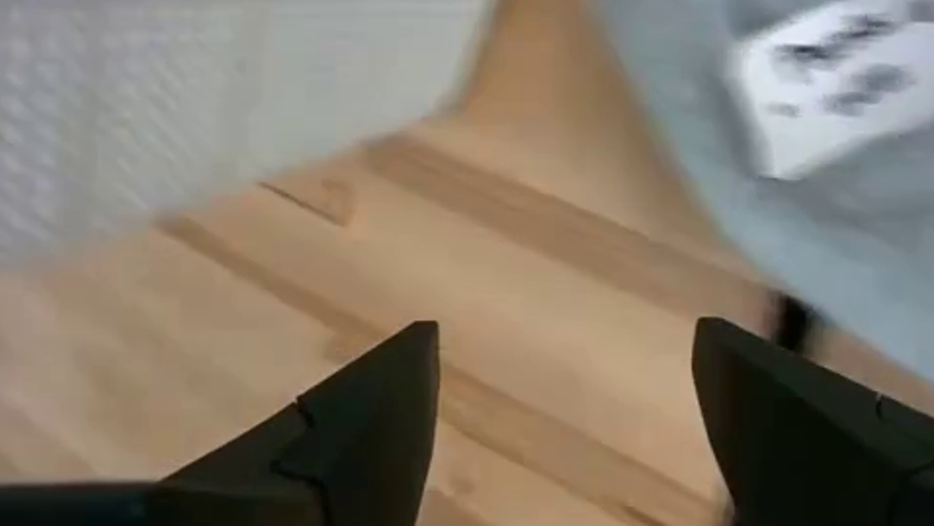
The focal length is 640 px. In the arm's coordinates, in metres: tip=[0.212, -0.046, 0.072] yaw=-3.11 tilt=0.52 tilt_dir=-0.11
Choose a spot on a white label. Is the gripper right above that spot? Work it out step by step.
White label: pixel (876, 69)
Going straight down, the gripper lands at: (704, 241)
Gap right in the image ~ 0.036 m
Gap up in the image ~ 0.047 m
Image right, in the arm's axes = (cos(yaw), sin(yaw)) = (cos(-3.11), sin(-3.11)) = (-1.000, -0.032)
Image up, in the arm's axes = (-sin(yaw), cos(yaw)) = (0.032, -1.000)
Move = gap right * image right + gap up * image up = 0.036 * (-1.000, -0.032) + 0.047 * (0.032, -1.000) = (-0.034, -0.048) m
New position = tip + move = (0.212, -0.046) + (-0.034, -0.048) = (0.178, -0.094) m
Distance to move = sqrt((-0.034)**2 + (-0.048)**2) = 0.059 m
Lined up (within 0.02 m)? 0.059 >= 0.02, so no
